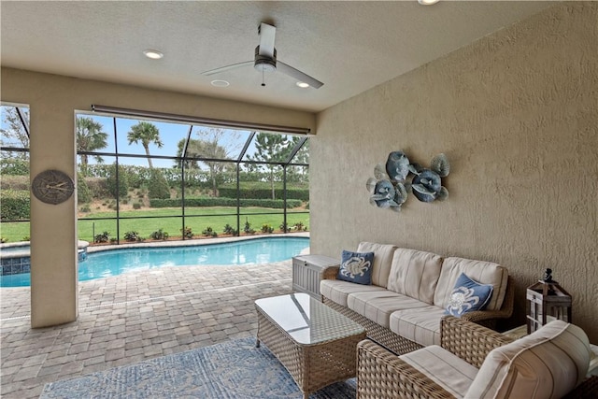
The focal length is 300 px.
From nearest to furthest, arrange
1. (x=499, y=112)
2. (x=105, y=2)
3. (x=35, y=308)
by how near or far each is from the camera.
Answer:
(x=105, y=2)
(x=499, y=112)
(x=35, y=308)

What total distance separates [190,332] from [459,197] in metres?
3.35

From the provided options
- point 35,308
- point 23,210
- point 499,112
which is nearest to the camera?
point 499,112

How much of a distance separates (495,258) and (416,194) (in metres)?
1.09

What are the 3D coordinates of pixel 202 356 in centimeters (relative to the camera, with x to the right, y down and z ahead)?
(-93, 152, 290)

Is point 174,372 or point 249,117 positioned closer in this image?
point 174,372

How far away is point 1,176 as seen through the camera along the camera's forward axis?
8148 millimetres

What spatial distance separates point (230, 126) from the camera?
4.84 meters

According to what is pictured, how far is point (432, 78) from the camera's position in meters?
3.44

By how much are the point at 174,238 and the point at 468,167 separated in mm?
9855

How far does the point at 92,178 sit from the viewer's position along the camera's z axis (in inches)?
384

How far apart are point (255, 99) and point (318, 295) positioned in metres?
3.17

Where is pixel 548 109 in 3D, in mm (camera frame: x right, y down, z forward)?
(2071, -746, 2494)

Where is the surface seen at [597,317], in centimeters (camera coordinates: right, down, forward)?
(223, 88, 224)

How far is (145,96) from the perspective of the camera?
13.8 ft

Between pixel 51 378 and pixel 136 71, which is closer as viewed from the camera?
pixel 51 378

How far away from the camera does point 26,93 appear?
11.6 feet

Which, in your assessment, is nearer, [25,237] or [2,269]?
[2,269]

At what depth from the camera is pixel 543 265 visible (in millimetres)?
2537

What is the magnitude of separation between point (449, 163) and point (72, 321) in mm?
4911

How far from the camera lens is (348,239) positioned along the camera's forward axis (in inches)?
191

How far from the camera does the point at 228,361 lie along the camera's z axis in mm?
2807

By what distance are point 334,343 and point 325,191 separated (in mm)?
3391
